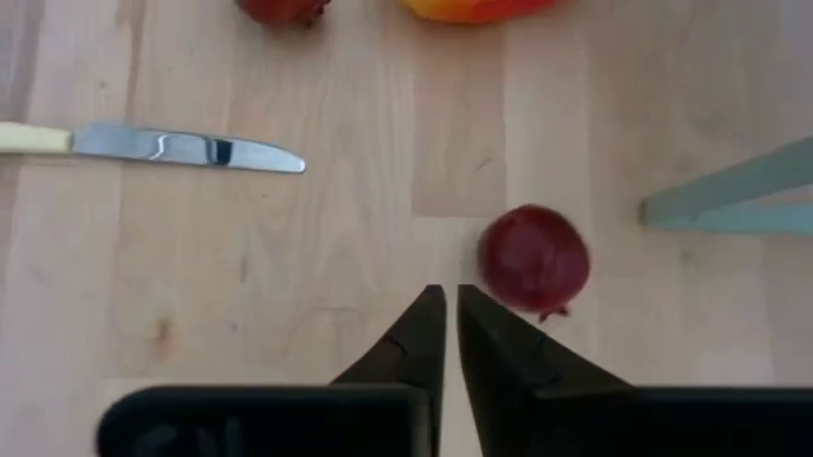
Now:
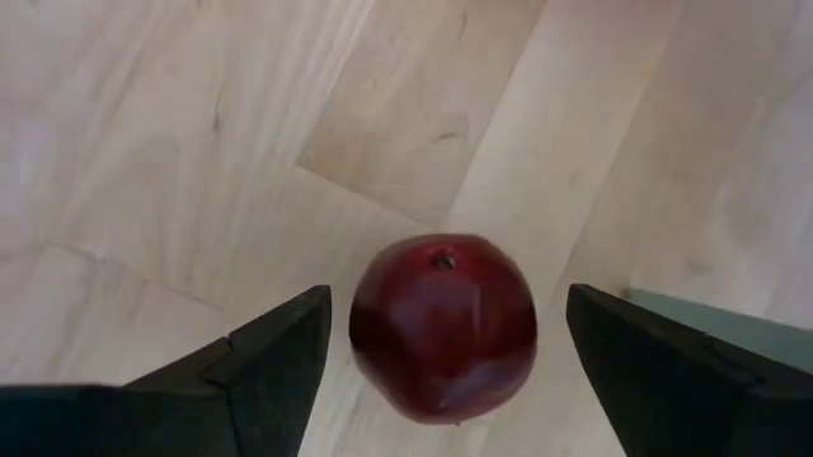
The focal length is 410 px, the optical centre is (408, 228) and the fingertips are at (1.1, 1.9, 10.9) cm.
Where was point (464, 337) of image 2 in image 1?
[539, 257]
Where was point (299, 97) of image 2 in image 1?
[398, 182]
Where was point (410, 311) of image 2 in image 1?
[508, 256]
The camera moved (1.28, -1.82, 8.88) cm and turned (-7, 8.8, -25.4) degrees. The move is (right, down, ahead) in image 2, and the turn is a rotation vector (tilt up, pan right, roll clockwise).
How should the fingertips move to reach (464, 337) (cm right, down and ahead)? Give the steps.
In image 1: (539, 257)
Lens distortion: small
Without the rotation = (539, 257) rotated by (7, -8.8, 25.4) degrees = (460, 246)
Shift in y = 246 − 337 = -91 px
Pixels from centre = 246 − 228 = 18 px
Depth = (focal length × move down − pixels from centre × move ahead) ÷ shift = (410 × (-1.82) − 18 × 8.88) ÷ (-91) = (-746.2 − 159.84) ÷ (-91) = -906.04 ÷ (-91) = 10.0 cm
Right of the camera = (x − centre x) × depth ÷ focal length = (464 − 408) × 10.0 ÷ 410 = 1.4 cm
Down from the camera = (y − centre y) × depth ÷ focal length = (337 − 228) × 10.0 ÷ 410 = 2.7 cm
Offset = (right, down, depth) − fingertips = (1.4, 2.7, 10.0) − (1.1, 1.9, 10.9) = (0.3, 0.8, -0.9) cm
Between the fingers? yes
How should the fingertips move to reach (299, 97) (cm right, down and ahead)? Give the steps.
In image 1: (398, 182)
Lens distortion: small
Without the rotation = (398, 182) rotated by (7, -8.8, 25.4) degrees = (368, 117)
Shift in x = 368 − 299 = 69 px
Pixels from centre = 368 − 408 = -40 px
Depth = (focal length × move right − pixels from centre × move ahead) ÷ shift = (410 × 1.28 − (-40) × 8.88) ÷ 69 = (524.8 − (-355.2)) ÷ 69 = 880 ÷ 69 = 12.8 cm
Right of the camera = (x − centre x) × depth ÷ focal length = (299 − 408) × 12.8 ÷ 410 = -3.4 cm
Down from the camera = (y − centre y) × depth ÷ focal length = (97 − 228) × 12.8 ÷ 410 = -4.1 cm
Offset = (right, down, depth) − fingertips = (-3.4, -4.1, 12.8) − (1.1, 1.9, 10.9) = (-4.5, -6.0, 1.9) cm
Between the fingers? no
